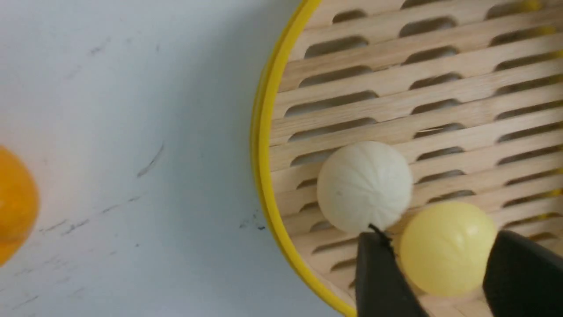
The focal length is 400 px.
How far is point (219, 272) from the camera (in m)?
0.279
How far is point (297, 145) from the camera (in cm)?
24.5
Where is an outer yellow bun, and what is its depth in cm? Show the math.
Pixel: (450, 232)
Edge pixels: (432, 293), (459, 202)
Apparent size = √((459 − 432)² + (293 − 202)²) = 95 px
True size ≈ 5.7 cm
Depth = focal length × true size / apparent size = 400 × 5.7 / 95 = 24.0 cm
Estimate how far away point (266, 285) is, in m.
0.284
